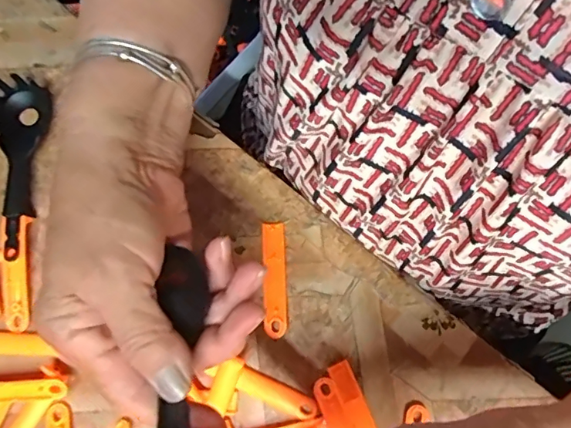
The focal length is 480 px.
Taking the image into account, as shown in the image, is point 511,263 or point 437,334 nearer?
point 511,263

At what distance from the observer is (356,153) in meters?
0.26

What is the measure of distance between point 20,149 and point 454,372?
0.33 meters

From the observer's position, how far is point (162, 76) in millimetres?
262

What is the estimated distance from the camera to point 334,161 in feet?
0.89

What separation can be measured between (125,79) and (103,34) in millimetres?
30

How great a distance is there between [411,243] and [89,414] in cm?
23.1

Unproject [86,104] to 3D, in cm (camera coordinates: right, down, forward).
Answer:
(-9.3, -5.1, 23.5)

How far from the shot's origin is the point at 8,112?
36.0 cm

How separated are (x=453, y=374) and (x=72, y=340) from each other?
0.736ft

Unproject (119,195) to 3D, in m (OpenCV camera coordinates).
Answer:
(-0.072, -0.008, 0.216)

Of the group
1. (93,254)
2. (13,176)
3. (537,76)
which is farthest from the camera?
(13,176)

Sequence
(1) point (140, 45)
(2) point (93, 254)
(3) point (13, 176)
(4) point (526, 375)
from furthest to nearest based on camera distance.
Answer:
(3) point (13, 176), (4) point (526, 375), (1) point (140, 45), (2) point (93, 254)

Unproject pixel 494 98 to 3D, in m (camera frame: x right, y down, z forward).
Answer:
(0.085, -0.047, 0.191)

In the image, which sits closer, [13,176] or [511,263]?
[511,263]

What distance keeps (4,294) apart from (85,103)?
0.550 ft

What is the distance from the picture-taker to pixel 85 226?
20.4cm

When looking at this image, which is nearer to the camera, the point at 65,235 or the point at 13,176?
the point at 65,235

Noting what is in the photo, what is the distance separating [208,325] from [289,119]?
0.13 m

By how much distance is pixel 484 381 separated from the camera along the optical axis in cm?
29.7

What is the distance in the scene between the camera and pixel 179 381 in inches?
8.02

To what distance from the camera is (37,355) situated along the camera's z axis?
0.32 meters

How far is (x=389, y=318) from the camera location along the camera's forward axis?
309 millimetres
